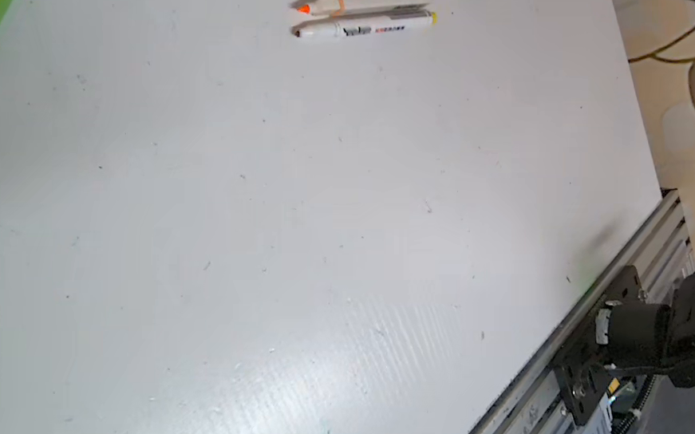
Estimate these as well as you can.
- Compute the depth of the surface at (329, 171) in camera coordinates.
- ~34.0cm.
- Looking at this photo, what's the depth of the surface at (614, 195)?
- ~57.6cm.
- When you look at this picture and think about how far things are from the camera, which would you say is nearer, the surface at (223, 52) or the surface at (434, 354)?
- The surface at (223, 52).
- Quick one: depth of the surface at (2, 365)?
- ~23.5cm.
- Depth to the surface at (286, 254), please.
- ~31.5cm.
